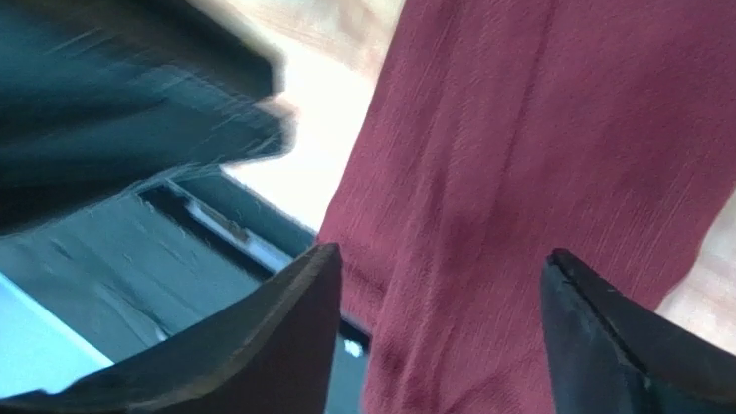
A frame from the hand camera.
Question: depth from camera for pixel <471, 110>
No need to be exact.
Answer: 17 centimetres

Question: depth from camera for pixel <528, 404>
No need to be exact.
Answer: 19 centimetres

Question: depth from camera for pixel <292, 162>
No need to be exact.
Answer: 24 centimetres

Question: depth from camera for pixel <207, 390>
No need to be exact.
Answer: 7 centimetres

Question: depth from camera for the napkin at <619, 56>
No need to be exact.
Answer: 15 centimetres

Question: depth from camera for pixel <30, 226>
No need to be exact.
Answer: 15 centimetres

